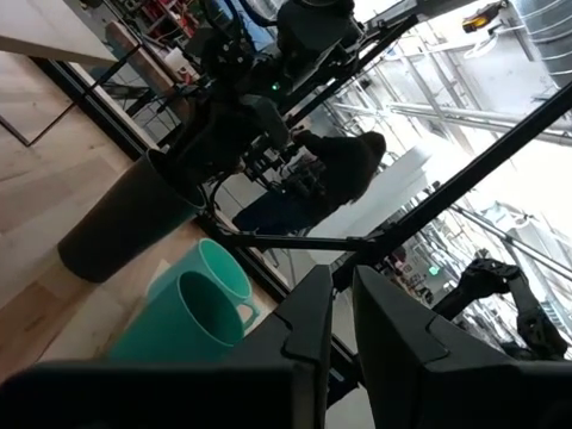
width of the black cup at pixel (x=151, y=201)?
About 6.1 cm, judging by the image.
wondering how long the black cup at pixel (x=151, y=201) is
I'd put the black cup at pixel (x=151, y=201) at 13.9 cm.
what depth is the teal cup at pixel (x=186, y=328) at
Estimated at 28.7 cm.
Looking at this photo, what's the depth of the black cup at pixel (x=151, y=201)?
Maybe 35.6 cm.
